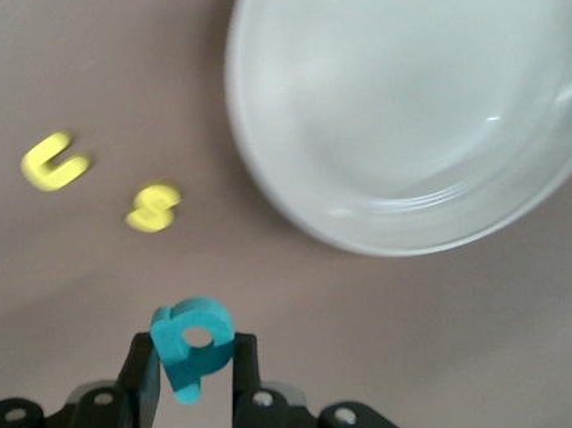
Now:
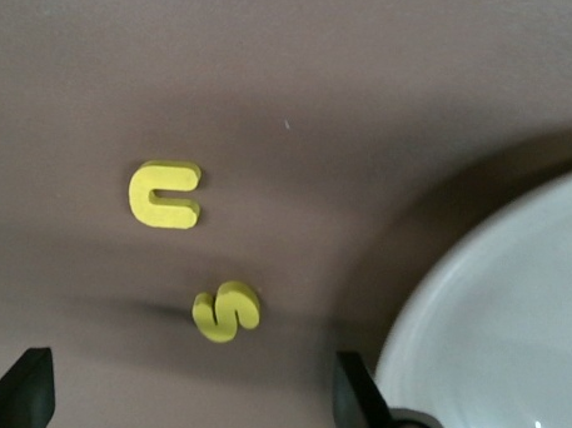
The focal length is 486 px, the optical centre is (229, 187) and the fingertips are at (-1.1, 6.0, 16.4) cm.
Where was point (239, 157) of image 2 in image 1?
[80, 105]
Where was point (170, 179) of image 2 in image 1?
[48, 150]
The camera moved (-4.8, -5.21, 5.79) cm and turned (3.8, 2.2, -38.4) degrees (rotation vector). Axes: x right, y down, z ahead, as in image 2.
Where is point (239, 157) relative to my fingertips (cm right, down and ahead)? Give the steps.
Match in image 1: (80, 105)
Lens distortion: small
With the camera's turn undone = (80, 105) rotated by (-3.8, -2.2, 38.4) degrees = (136, 55)
Shift in x = 136 − 239 = -103 px
Pixels from centre = 136 − 229 = -93 px
Depth = (focal length × move right − pixels from centre × move ahead) / shift = (486 × (-4.8) − (-93) × 5.79) / (-103) = (-2332.8 − (-538.47)) / (-103) = -1794.33 / (-103) = 17.4 cm
Right of the camera = (x − centre x) × depth / focal length = (239 − 229) × 17.4 / 486 = 0.4 cm
Down from the camera = (y − centre y) × depth / focal length = (157 − 187) × 17.4 / 486 = -1.1 cm
Offset = (right, down, depth) − fingertips = (0.4, -1.1, 17.4) − (-1.1, 6.0, 16.4) = (1.5, -7.1, 1.0) cm
Would the fingertips close on that exact spot? no
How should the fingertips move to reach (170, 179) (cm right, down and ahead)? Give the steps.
Match in image 1: (48, 150)
Lens distortion: small
With the camera's turn undone = (48, 150) rotated by (-3.8, -2.2, 38.4) degrees = (82, 69)
Shift in y = 69 − 179 = -110 px
Pixels from centre = 69 − 187 = -118 px
Depth = (focal length × move down − pixels from centre × move ahead) / shift = (486 × (-5.21) − (-118) × 5.79) / (-110) = (-2532.06 − (-683.22)) / (-110) = -1848.84 / (-110) = 16.8 cm
Right of the camera = (x − centre x) × depth / focal length = (170 − 229) × 16.8 / 486 = -2.0 cm
Down from the camera = (y − centre y) × depth / focal length = (179 − 187) × 16.8 / 486 = -0.3 cm
Offset = (right, down, depth) − fingertips = (-2.0, -0.3, 16.8) − (-1.1, 6.0, 16.4) = (-0.9, -6.3, 0.4) cm
Would the fingertips close on that exact spot? no
